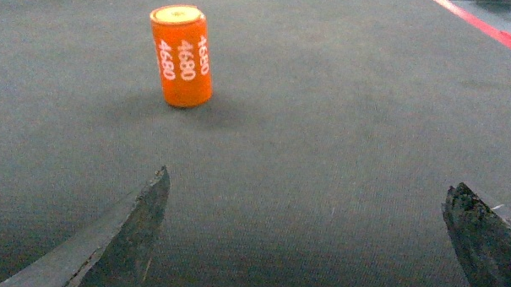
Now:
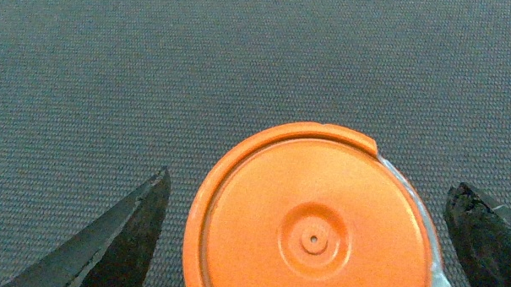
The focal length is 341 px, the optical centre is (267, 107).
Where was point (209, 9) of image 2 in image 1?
hidden
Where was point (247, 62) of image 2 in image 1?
hidden
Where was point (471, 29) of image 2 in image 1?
[274, 48]
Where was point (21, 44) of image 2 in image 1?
[71, 49]
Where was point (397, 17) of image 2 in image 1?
[244, 44]
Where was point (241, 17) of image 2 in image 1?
hidden
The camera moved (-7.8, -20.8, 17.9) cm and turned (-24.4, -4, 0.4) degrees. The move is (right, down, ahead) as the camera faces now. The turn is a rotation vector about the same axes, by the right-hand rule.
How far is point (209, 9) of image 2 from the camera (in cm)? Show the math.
In image 1: hidden, so can't triangulate
Estimated depth ≈ 20.5 cm
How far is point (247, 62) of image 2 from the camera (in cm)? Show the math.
In image 1: hidden, so can't triangulate
Estimated depth ≈ 18.0 cm
